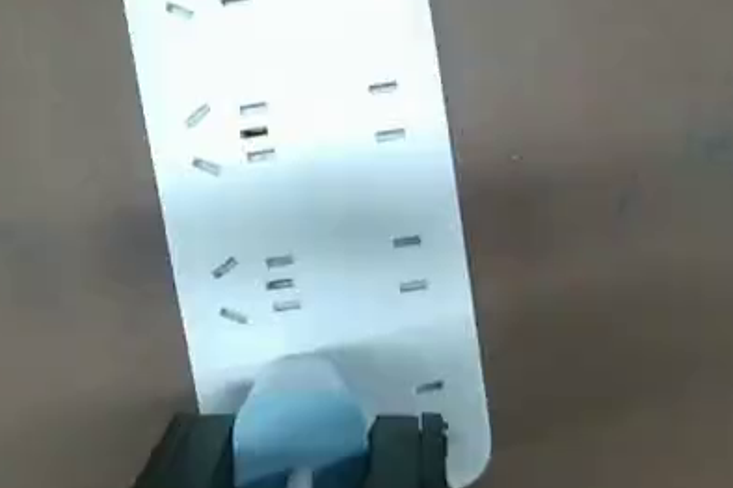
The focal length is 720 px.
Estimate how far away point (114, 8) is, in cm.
21.2
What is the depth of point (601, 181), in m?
0.219
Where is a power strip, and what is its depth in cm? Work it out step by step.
Pixel: (291, 108)
Edges: (151, 148), (446, 104)
Apparent size = sqrt((446 - 151)**2 + (148 - 104)**2) = 298 px
Actual size ~ 8.0 cm
Depth = focal length * actual size / apparent size = 720 * 8.0 / 298 = 19.3 cm
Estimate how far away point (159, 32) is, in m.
0.192
